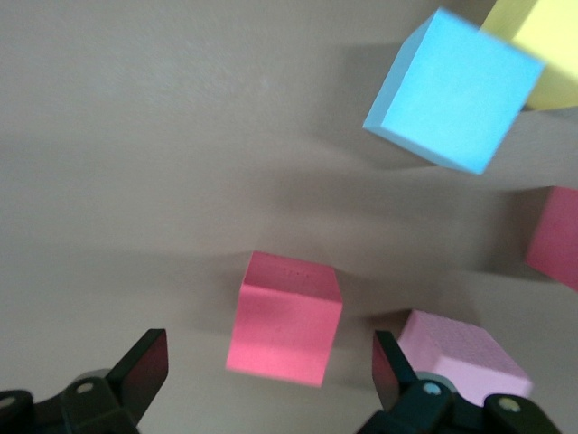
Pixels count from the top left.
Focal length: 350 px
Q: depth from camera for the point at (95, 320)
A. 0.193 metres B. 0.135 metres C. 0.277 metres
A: C
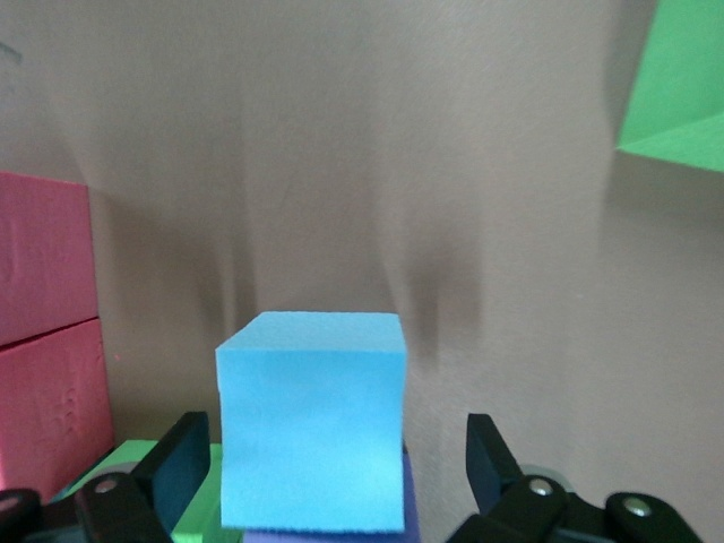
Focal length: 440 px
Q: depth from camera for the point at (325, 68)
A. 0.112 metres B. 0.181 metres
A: B
